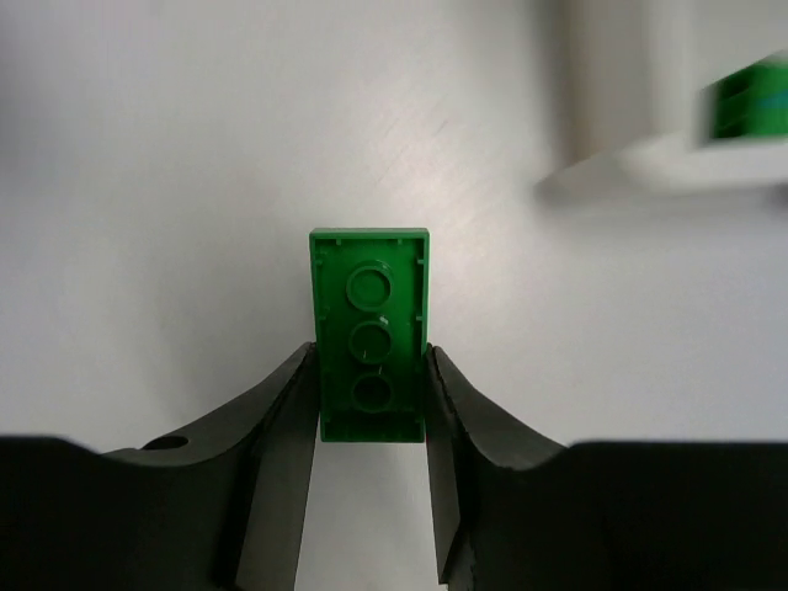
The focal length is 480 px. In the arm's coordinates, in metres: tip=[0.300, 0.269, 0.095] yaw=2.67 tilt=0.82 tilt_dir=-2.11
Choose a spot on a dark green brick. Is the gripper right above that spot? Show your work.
Dark green brick: at (369, 265)
Where the gripper would land: (373, 356)
Error right in the image ~ -0.002 m
Error up in the image ~ 0.028 m
Image right, in the arm's axes = (cos(yaw), sin(yaw)) = (cos(2.67), sin(2.67)) = (-0.891, 0.454)
Image up, in the arm's axes = (-sin(yaw), cos(yaw)) = (-0.454, -0.891)
Move = error right * image right + error up * image up = -0.002 * (-0.891, 0.454) + 0.028 * (-0.454, -0.891) = (-0.011, -0.026) m
New position = tip + move = (0.300, 0.269) + (-0.011, -0.026) = (0.289, 0.243) m
Length of the move = sqrt((-0.011)**2 + (-0.026)**2) = 0.028 m
Lined up (within 0.02 m)? 0.028 >= 0.02, so no
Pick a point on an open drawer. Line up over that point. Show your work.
Open drawer: at (642, 166)
Where the gripper would land: (373, 356)
Error right in the image ~ 0.091 m
Error up in the image ~ 0.062 m
Image right, in the arm's axes = (cos(yaw), sin(yaw)) = (cos(2.67), sin(2.67)) = (-0.891, 0.454)
Image up, in the arm's axes = (-sin(yaw), cos(yaw)) = (-0.454, -0.891)
Move = error right * image right + error up * image up = 0.091 * (-0.891, 0.454) + 0.062 * (-0.454, -0.891) = (-0.109, -0.014) m
New position = tip + move = (0.300, 0.269) + (-0.109, -0.014) = (0.191, 0.255) m
Length of the move = sqrt((-0.109)**2 + (-0.014)**2) = 0.110 m
Lined up before moving (within 0.02 m)? 0.110 >= 0.02, so no
